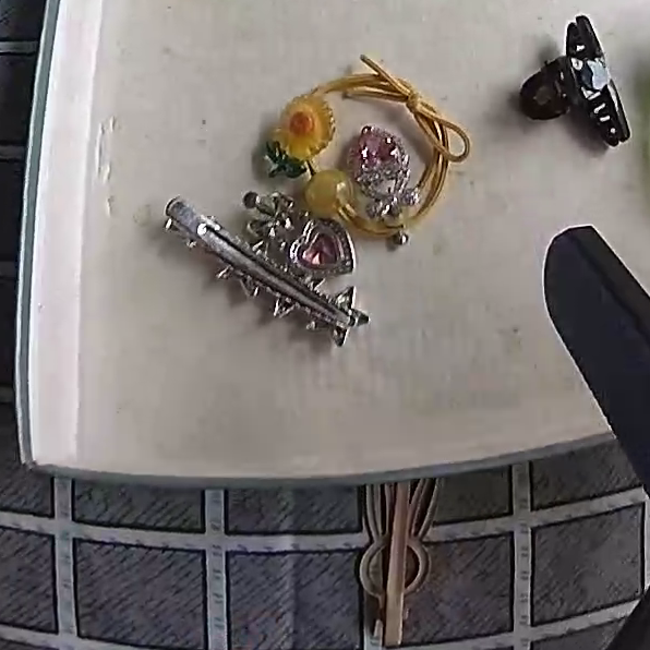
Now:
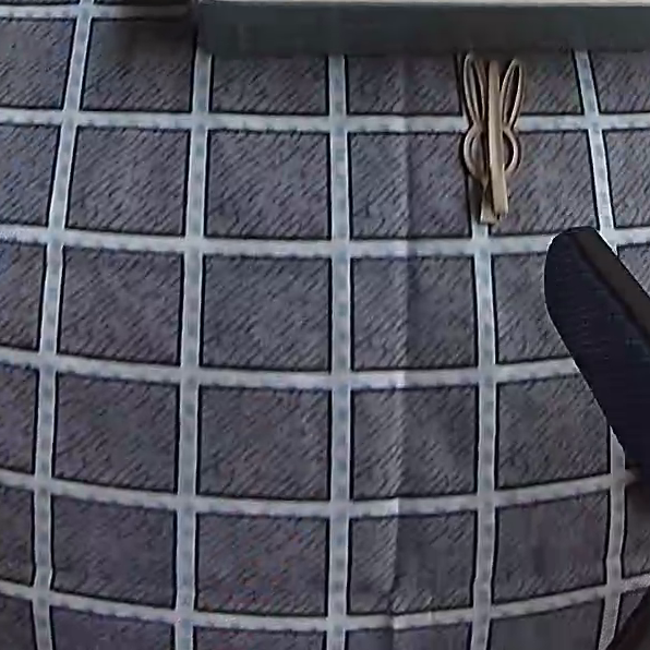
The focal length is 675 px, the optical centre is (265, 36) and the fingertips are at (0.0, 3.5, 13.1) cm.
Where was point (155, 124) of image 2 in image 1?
[17, 525]
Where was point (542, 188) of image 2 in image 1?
[450, 598]
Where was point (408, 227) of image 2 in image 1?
[292, 642]
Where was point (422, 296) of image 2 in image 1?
out of view
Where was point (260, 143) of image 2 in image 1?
[129, 557]
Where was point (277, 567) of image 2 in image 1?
out of view
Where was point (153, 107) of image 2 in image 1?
[14, 506]
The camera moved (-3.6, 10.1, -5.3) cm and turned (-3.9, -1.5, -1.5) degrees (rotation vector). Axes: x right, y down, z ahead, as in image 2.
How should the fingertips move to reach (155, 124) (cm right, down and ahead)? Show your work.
Match in image 1: (17, 525)
Lens distortion: too large to triangulate
Depth by eye ≈ 21.1 cm
Right of the camera = (x − centre x) × depth ÷ focal length = (155 − 265) × 21.1 ÷ 675 = -3.4 cm
Down from the camera = (y − centre y) × depth ÷ focal length = (124 − 36) × 21.1 ÷ 675 = 2.8 cm
From the fingertips = (right, down, depth) − fingertips = (-3.4, 2.8, 21.1) − (0.0, 3.5, 13.1) = (-3.4, -0.7, 8.0) cm
Would closing now pinch that exact spot? no
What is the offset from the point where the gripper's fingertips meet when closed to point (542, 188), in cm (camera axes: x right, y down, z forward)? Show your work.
Match in image 1: (450, 598)
Lens distortion: too large to triangulate
Depth by eye ≈ 19.6 cm
Right of the camera ≈ 8.7 cm
Down from the camera ≈ 4.8 cm
From the fingertips = (right, down, depth) − fingertips = (8.7, 4.8, 19.6) − (0.0, 3.5, 13.1) = (8.7, 1.3, 6.5) cm
Would closing now pinch that exact spot? no
